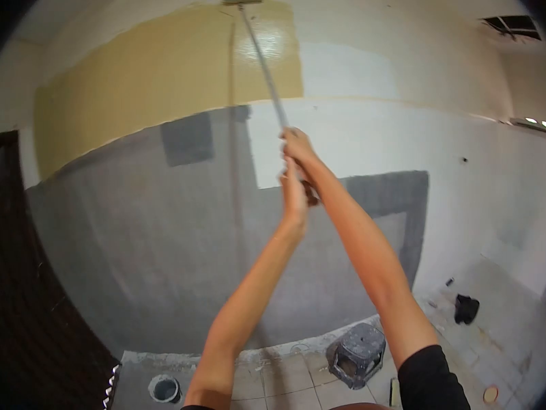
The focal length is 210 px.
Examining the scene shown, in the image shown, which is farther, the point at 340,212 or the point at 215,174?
the point at 215,174

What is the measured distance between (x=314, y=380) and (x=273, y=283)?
151.1cm

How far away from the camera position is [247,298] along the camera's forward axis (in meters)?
0.325

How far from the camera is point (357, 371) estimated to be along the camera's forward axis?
1006 mm

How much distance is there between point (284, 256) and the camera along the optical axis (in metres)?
0.358

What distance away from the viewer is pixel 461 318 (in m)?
1.246

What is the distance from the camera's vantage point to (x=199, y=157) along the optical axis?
1057mm

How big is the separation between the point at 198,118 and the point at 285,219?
35.23 inches

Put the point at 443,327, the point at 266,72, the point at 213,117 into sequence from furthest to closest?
the point at 443,327 → the point at 213,117 → the point at 266,72

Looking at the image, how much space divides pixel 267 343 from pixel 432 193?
190.3cm

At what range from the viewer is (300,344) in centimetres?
157.7

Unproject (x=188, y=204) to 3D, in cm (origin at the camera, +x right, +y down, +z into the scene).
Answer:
(-48.1, -0.4, 113.2)

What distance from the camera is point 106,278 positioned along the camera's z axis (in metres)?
1.123

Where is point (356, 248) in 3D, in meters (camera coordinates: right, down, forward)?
(0.141, 0.073, 0.328)

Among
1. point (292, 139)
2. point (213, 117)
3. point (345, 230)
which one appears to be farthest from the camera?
point (213, 117)

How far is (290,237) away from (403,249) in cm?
161.3

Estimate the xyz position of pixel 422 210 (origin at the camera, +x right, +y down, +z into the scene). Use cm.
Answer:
(120.8, 3.5, 139.0)

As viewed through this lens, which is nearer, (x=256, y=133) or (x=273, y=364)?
(x=256, y=133)

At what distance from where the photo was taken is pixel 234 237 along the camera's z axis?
1251 mm

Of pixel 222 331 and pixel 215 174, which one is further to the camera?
pixel 215 174

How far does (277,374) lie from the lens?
129.1 centimetres

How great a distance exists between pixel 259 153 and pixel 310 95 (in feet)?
1.431

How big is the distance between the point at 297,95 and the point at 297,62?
19.9cm
